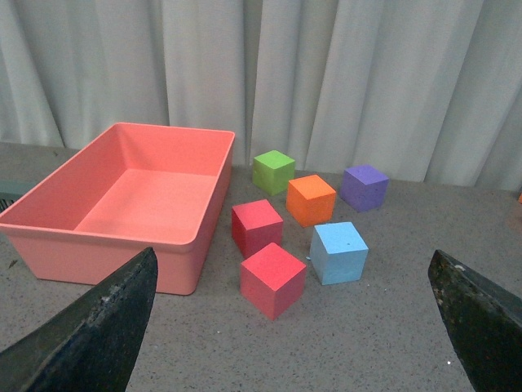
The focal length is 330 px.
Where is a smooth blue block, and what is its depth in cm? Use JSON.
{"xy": [338, 248], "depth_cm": 43.2}
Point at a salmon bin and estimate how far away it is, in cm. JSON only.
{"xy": [145, 185], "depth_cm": 64.1}
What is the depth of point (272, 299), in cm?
38.0
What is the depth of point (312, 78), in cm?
63.9
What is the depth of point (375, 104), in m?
0.64
